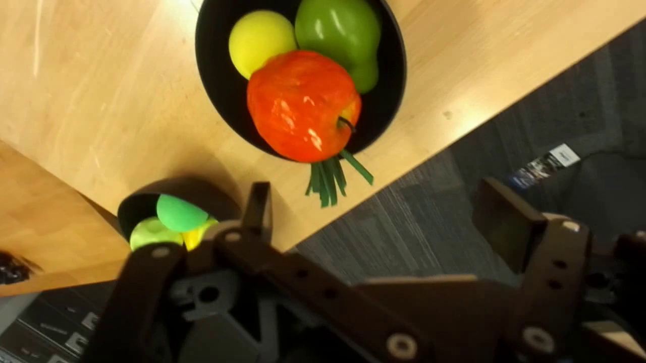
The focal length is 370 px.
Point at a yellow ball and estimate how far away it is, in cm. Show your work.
Pixel: (261, 37)
Endpoints: (230, 57), (288, 20)
Apparent size = sqrt((288 - 230)**2 + (57 - 20)**2) = 69 px
Physical size ~ 5.9 cm
Distance = focal length * physical size / apparent size = 370 * 5.9 / 69 = 31.6 cm
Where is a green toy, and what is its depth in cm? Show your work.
Pixel: (182, 217)
Endpoints: (156, 206), (200, 225)
Apparent size = sqrt((200 - 156)**2 + (225 - 206)**2) = 48 px
Physical size ~ 5.5 cm
Distance = focal length * physical size / apparent size = 370 * 5.5 / 48 = 42.4 cm
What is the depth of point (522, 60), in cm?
30.3
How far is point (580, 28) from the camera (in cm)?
28.1
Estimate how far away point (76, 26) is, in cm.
39.7
